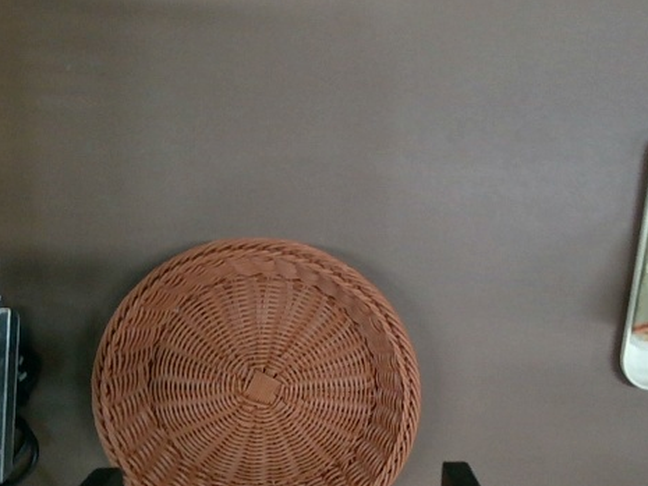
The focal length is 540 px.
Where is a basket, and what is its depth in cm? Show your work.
Pixel: (257, 380)
Edges: (94, 393), (420, 393)
Apparent size = 420 - 94 = 326 px
Actual size: about 28.9 cm
Depth = focal length * actual size / apparent size = 540 * 28.9 / 326 = 47.9 cm
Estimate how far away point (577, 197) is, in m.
0.52
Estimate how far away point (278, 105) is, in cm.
49.4
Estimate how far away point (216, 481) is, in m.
0.53
